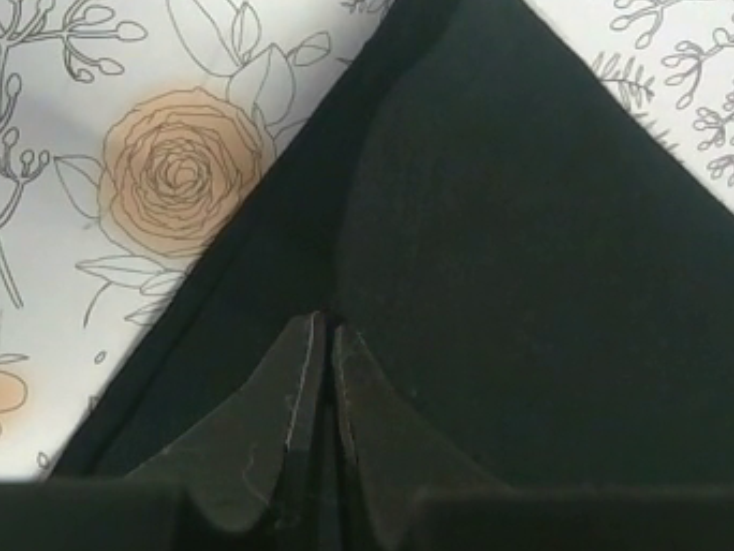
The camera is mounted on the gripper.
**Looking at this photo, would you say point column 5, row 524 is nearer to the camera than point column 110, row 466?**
Yes.

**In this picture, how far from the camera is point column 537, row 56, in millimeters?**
205

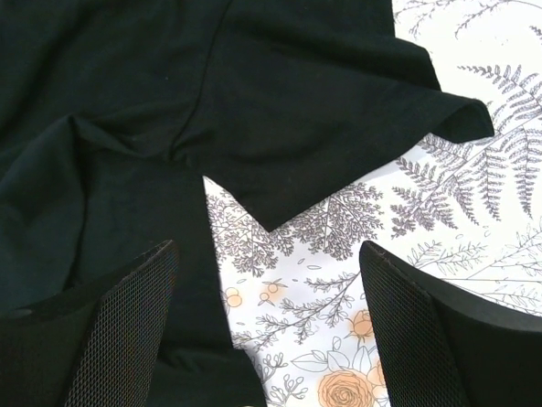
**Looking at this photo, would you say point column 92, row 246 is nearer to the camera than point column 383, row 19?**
No.

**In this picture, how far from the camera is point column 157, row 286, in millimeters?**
124

